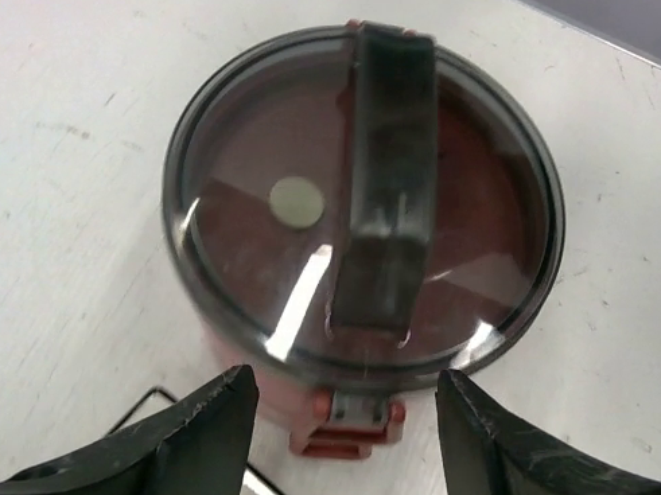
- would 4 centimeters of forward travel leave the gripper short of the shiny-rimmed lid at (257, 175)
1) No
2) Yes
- 2
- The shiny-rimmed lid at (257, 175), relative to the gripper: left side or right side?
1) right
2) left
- 2
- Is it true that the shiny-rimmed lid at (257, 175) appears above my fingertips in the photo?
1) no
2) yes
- 2
